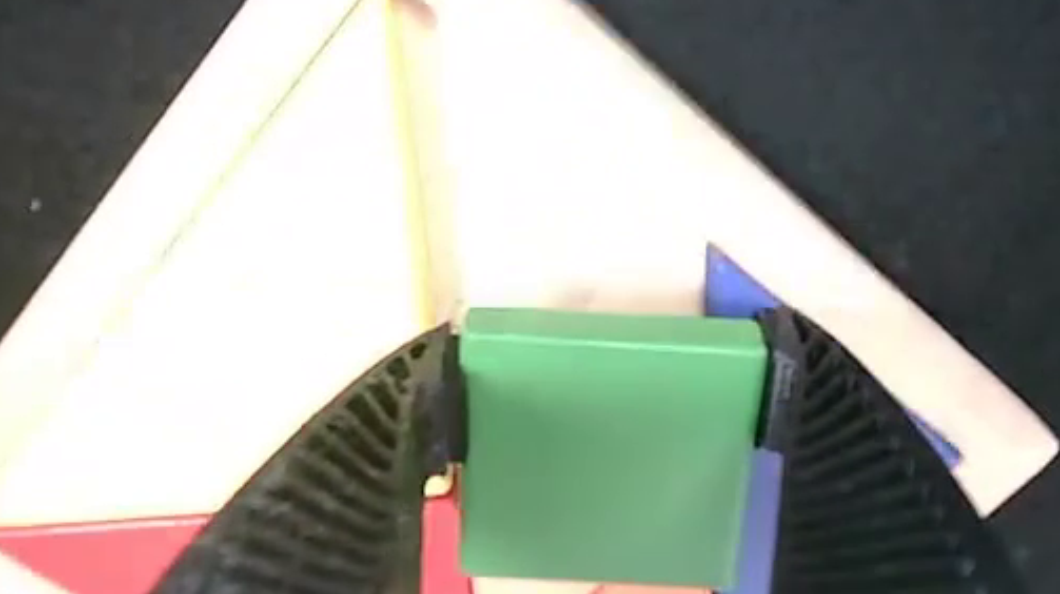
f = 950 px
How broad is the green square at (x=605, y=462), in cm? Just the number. 4
